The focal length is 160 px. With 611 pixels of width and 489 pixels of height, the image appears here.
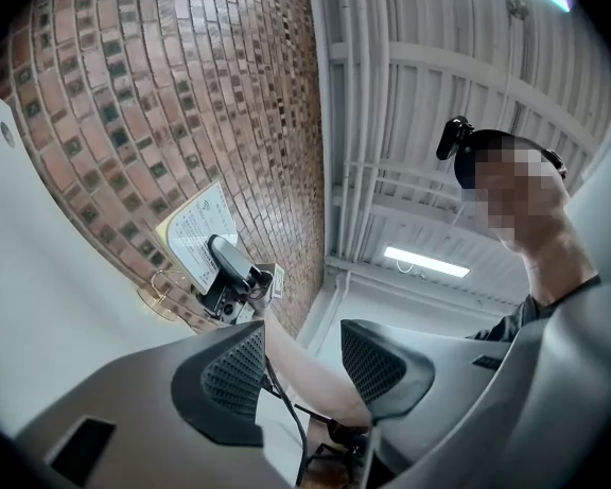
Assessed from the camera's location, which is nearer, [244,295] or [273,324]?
[244,295]

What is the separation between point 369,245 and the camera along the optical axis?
2708 mm

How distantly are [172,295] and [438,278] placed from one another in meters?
3.38

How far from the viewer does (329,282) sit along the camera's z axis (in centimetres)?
335.4

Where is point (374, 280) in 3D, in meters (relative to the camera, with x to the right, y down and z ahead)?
(1.280, 0.670, 2.802)

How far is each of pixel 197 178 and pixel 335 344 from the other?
9.809 feet

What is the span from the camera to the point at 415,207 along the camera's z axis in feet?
5.79

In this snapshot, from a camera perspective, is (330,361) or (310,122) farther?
(330,361)

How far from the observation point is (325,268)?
3.04 meters

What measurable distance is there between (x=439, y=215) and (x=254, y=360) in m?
2.32

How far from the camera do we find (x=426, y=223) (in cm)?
170.8

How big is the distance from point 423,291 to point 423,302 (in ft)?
0.96

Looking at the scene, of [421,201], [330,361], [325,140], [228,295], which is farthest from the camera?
[330,361]

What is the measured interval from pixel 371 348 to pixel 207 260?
0.20 m

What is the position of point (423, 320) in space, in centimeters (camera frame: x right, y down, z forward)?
(218.9, 142.7, 244.0)

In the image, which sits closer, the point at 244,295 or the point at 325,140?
the point at 244,295

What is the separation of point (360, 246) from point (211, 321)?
2107mm

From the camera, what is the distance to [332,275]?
3.22 meters

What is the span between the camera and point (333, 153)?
1736 millimetres

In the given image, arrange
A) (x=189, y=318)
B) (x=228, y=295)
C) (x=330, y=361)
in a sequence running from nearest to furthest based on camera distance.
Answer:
(x=228, y=295)
(x=189, y=318)
(x=330, y=361)

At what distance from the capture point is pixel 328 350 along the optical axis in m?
2.49

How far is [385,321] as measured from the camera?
102.50 inches

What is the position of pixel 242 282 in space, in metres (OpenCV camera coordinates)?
(-0.099, 0.060, 0.239)
